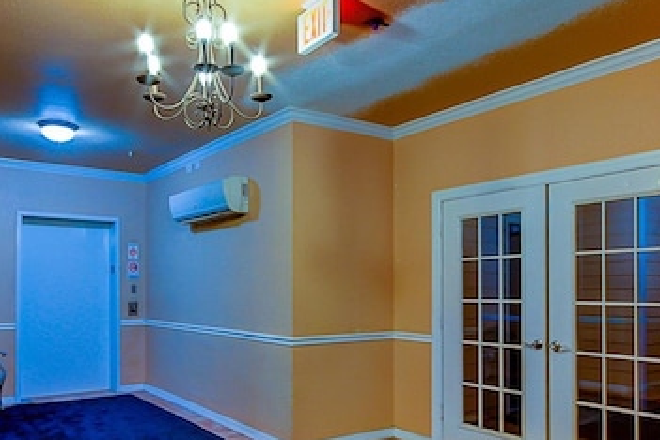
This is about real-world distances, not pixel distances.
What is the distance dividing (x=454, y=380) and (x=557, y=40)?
2356mm

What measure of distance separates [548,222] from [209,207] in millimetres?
2572

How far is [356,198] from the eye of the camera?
465cm

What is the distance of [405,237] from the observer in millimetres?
4779

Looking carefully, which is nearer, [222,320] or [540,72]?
[540,72]

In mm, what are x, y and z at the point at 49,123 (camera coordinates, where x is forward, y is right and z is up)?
(4262, -2146, 735)

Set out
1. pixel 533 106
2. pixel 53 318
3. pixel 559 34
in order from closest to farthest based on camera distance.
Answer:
pixel 559 34 → pixel 533 106 → pixel 53 318

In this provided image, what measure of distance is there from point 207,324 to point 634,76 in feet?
12.1

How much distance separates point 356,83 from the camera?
3.79 metres

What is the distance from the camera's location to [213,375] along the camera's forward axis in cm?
504

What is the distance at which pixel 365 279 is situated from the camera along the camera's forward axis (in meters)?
4.65

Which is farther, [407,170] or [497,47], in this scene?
[407,170]

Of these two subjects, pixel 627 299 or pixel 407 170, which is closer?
pixel 627 299

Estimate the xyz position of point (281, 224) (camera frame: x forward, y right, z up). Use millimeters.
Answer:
(4322, -381, -45)

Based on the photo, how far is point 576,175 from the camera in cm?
370

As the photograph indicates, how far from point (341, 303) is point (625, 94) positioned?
225 centimetres

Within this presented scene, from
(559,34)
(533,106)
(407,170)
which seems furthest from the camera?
(407,170)

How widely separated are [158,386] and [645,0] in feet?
17.4

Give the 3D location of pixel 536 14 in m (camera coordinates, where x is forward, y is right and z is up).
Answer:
(2.95, 0.95, 0.96)

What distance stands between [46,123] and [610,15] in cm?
372

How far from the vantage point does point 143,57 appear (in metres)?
3.19

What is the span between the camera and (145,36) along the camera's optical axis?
8.82 feet

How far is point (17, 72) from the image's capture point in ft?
10.9
